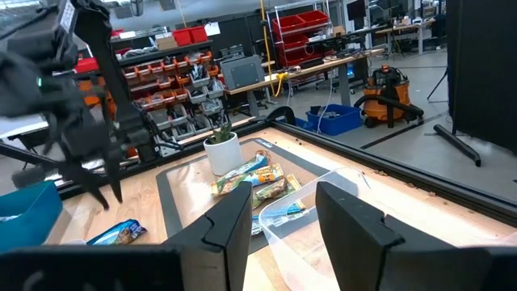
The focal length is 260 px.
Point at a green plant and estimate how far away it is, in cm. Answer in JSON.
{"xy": [221, 136], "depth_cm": 56.7}
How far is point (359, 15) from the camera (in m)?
4.092
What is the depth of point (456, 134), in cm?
221.9
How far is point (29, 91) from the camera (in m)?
0.302
